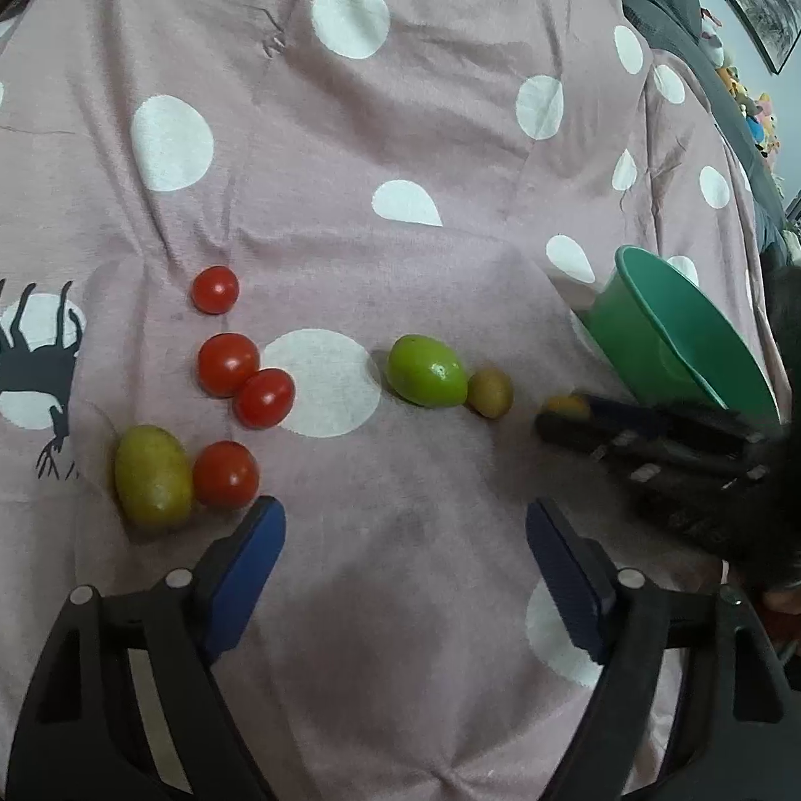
Query: Between the green fruit at (426, 374) and the yellowish fruit at (490, 387), which is tinier in actual size?
1. the green fruit
2. the yellowish fruit
Result: 2
Query: Taking the green bowl at (665, 337) as reference, does the green fruit at (426, 374) lie to the right or left of it in the picture?
1. right
2. left
Result: 2
Query: In comparison with the yellowish fruit at (490, 387), is the green bowl at (665, 337) positioned left or right in the photo?
1. left
2. right
Result: 2
